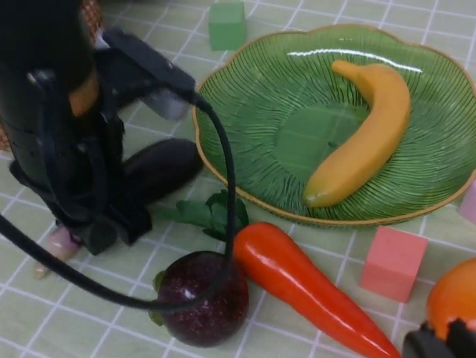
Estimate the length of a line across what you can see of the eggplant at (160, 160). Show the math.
Physical size ≈ 4.4 cm
Opposite edges: (151, 144), (176, 190)
Size in pixels = √((176 - 151)² + (190 - 144)²) = 52 px
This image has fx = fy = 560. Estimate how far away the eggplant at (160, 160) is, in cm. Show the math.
Distance = focal length · physical size / size in pixels = 560 · 4.4 / 52 = 47.4 cm
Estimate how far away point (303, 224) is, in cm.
45.7
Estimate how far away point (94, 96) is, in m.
0.311
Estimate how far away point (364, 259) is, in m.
0.435
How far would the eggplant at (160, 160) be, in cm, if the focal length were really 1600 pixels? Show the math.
Distance = focal length · physical size / size in pixels = 1600 · 4.4 / 52 = 135.4 cm
